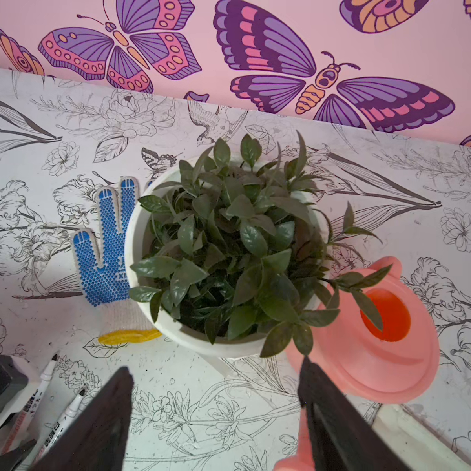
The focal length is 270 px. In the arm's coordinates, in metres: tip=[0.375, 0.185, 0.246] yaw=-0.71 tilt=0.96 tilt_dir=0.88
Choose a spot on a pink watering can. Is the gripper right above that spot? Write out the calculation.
Pink watering can: at (376, 358)
Going straight down, the gripper lands at: (220, 381)
Offset right in the image: about 0.119 m
Offset up in the image: about 0.014 m
Image right, in the arm's axes = (cos(yaw), sin(yaw)) = (cos(-0.71), sin(-0.71)) = (0.758, -0.652)
Image up, in the arm's axes = (-sin(yaw), cos(yaw)) = (0.652, 0.758)
Move = offset right * image right + offset up * image up = 0.119 * (0.758, -0.652) + 0.014 * (0.652, 0.758) = (0.099, -0.067) m
Target = tip + move = (0.375, 0.185) + (0.099, -0.067) = (0.474, 0.118) m
Distance to move = sqrt(0.099^2 + (-0.067)^2) = 0.120 m
Lined up (within 0.02 m)? 0.120 >= 0.02, so no
